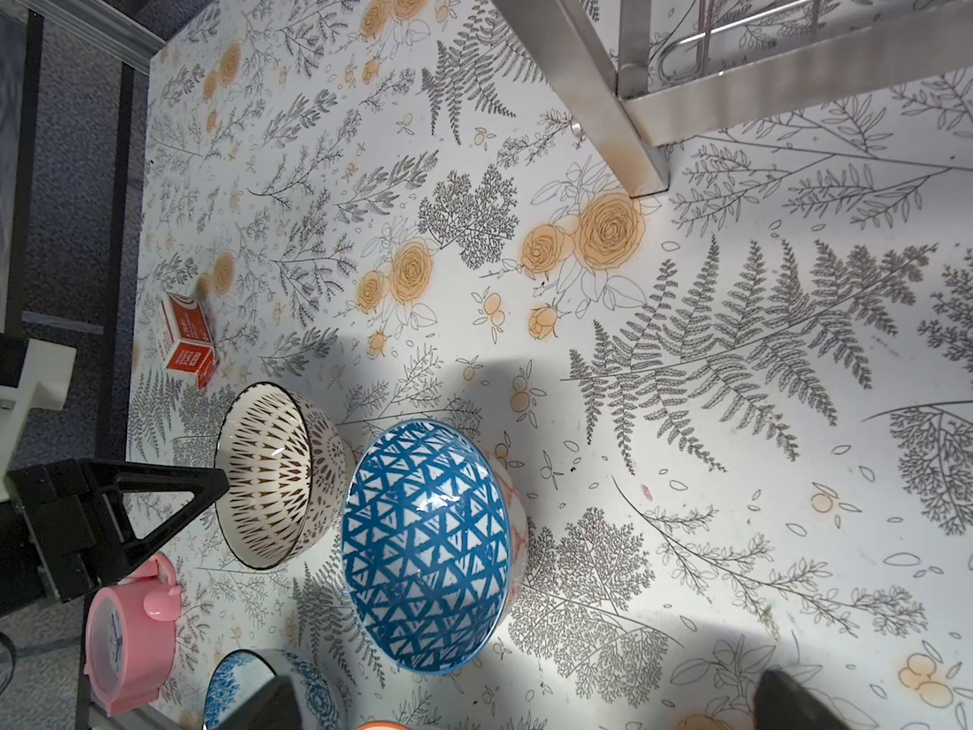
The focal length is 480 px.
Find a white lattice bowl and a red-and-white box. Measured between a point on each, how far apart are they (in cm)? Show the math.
White lattice bowl: at (284, 460), depth ~ 36.4 cm
Red-and-white box: at (184, 343), depth ~ 45.5 cm
Difference across the image ~ 17.1 cm
Depth difference = 45.5 - 36.4 = 9.1 cm
Total distance = sqrt(difference across the image**2 + depth difference**2) = sqrt(17.1**2 + 9.1**2) = 19.4 cm
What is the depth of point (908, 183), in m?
0.191
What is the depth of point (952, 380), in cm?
18.1
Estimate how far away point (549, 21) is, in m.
0.156
